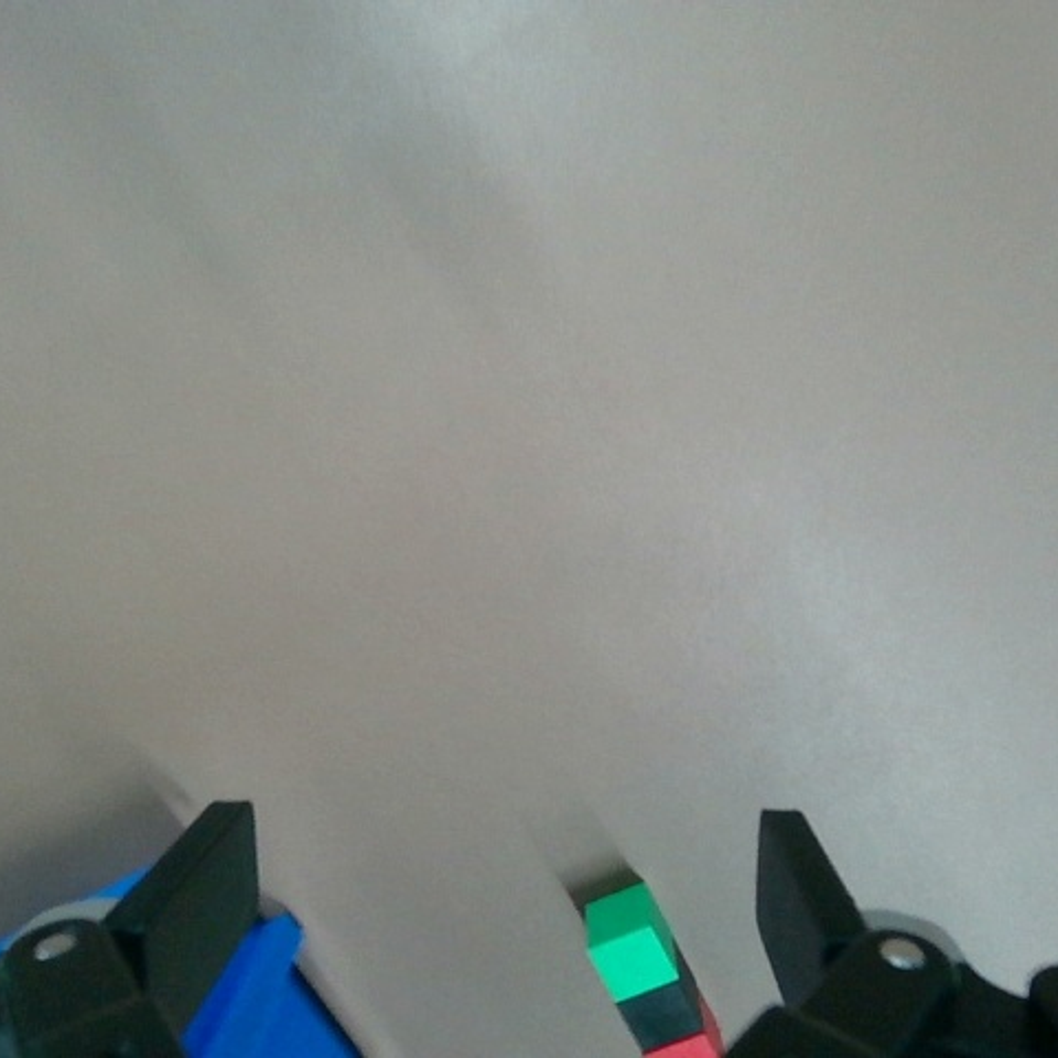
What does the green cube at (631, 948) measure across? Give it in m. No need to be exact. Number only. 0.04
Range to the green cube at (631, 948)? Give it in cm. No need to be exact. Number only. 41
